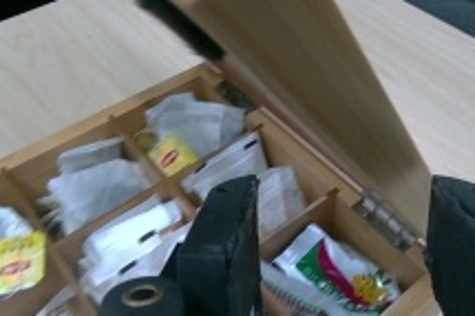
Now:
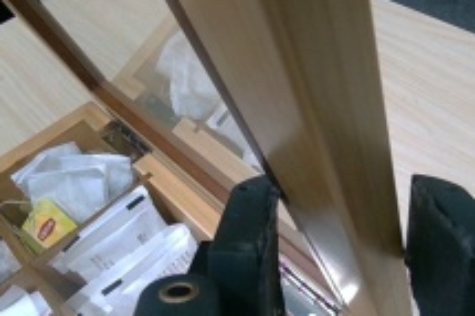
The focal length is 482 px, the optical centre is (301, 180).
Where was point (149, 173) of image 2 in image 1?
[262, 123]
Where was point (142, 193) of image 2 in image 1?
[255, 138]
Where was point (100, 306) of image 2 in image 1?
hidden
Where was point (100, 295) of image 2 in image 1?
hidden
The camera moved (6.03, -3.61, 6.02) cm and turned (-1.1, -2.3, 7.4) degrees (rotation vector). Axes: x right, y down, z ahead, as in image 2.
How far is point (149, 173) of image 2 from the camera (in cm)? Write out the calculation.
Same point in image 1: (262, 123)
Lens distortion: small
Corrected for the turn = (262, 123) rotated by (1.1, 2.3, -7.4) degrees = (274, 118)
Shift in x = 274 - 149 = 125 px
Pixels from centre = 274 - 301 = -27 px
Depth = (focal length * move right - pixels from centre * move ahead) / shift = (482 * 6.03 - (-27) * 6.02) / 125 = (2906.46 - (-162.54)) / 125 = 3069 / 125 = 24.6 cm
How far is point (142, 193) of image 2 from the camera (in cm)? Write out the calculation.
Same point in image 1: (255, 138)
Lens distortion: small
Corrected for the turn = (255, 138) rotated by (1.1, 2.3, -7.4) degrees = (269, 134)
Shift in x = 269 - 142 = 127 px
Pixels from centre = 269 - 301 = -32 px
Depth = (focal length * move right - pixels from centre * move ahead) / shift = (482 * 6.03 - (-32) * 6.02) / 127 = (2906.46 - (-192.64)) / 127 = 3099.1 / 127 = 24.4 cm
